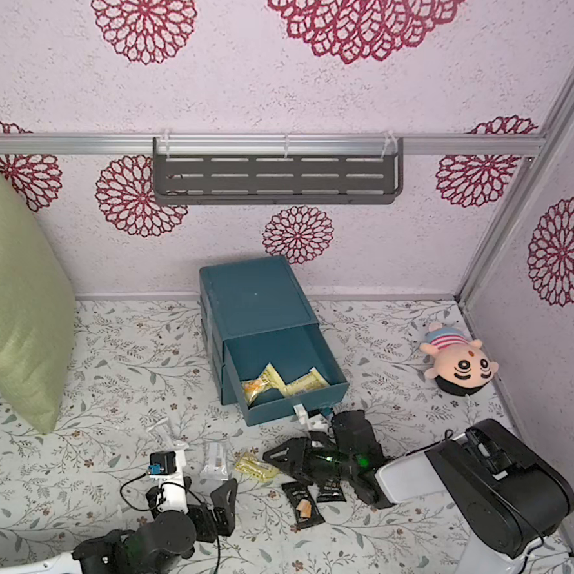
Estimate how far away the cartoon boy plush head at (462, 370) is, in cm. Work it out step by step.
Edge pixels: (445, 392), (480, 348)
Real span ≈ 11.9 cm
Apparent span = √((480 - 445)² + (392 - 348)²) = 56 px
Focal length ≈ 480 px
Distance from the camera = focal length · real span / apparent span = 480 · 11.9 / 56 = 102.0 cm
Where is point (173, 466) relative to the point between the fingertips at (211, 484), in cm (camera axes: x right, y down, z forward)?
-5.5, -5.4, -9.8
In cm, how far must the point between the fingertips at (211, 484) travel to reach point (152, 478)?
13.8
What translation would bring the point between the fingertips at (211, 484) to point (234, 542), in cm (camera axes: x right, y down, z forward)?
4.0, 12.1, 5.9
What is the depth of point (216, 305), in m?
0.92
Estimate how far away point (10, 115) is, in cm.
92.1
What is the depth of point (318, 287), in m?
1.28
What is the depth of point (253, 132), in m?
0.95
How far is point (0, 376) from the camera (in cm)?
88.0
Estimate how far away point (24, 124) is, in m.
0.94
